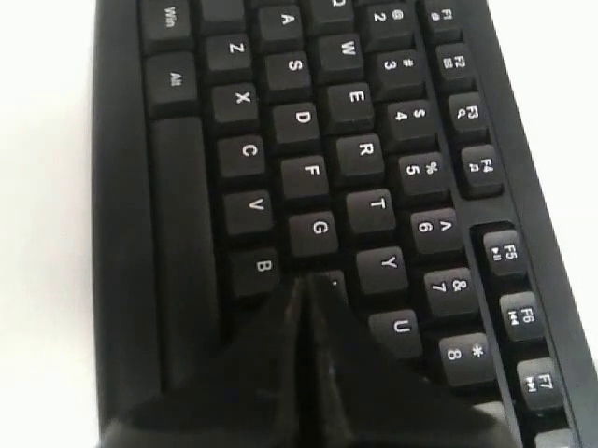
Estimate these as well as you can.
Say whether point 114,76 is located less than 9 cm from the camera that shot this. No.
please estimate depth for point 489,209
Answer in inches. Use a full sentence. The distance from the camera to point 489,209 is 5.9 in.
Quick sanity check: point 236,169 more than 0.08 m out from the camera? Yes.
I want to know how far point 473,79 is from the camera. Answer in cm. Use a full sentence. From the lens, point 473,79 is about 16.1 cm away.
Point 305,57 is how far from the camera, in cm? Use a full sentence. The camera is separated from point 305,57 by 16.0 cm.
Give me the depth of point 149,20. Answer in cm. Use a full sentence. In this image, the depth of point 149,20 is roughly 16.4 cm.
